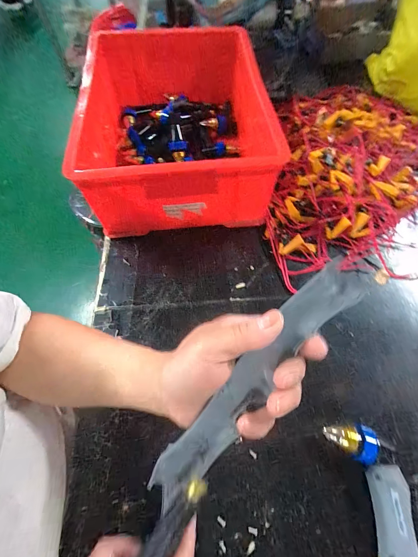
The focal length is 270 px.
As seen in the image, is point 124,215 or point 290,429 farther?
point 124,215

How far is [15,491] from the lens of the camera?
0.24 metres

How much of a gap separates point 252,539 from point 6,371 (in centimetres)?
32.2

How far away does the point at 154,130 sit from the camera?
531mm

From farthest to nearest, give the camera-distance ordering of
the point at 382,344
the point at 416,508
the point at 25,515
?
the point at 382,344, the point at 416,508, the point at 25,515

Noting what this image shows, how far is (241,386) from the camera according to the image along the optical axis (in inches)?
8.62

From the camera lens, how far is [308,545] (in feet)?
0.94

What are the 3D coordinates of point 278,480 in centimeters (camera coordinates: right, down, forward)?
(8.1, 23.6, 31.2)

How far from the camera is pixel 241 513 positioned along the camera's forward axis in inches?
11.69

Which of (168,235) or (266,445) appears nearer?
(266,445)

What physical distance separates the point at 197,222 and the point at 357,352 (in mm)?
321

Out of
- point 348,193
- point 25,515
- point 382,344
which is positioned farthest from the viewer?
point 348,193

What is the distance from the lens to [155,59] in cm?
55.3

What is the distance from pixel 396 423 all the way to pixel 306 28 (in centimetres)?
93.9

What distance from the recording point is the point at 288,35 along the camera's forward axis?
2.209 feet

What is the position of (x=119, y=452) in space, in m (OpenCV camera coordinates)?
(-0.110, 0.213, 0.326)

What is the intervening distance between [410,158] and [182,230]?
0.51 meters

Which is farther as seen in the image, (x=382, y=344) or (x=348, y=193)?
(x=348, y=193)

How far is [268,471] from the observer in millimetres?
315

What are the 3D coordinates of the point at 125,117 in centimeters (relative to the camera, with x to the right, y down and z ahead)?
(-17.4, -33.9, 55.9)

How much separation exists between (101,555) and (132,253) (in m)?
0.36

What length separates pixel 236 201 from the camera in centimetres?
42.6

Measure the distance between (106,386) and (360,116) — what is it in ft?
1.96
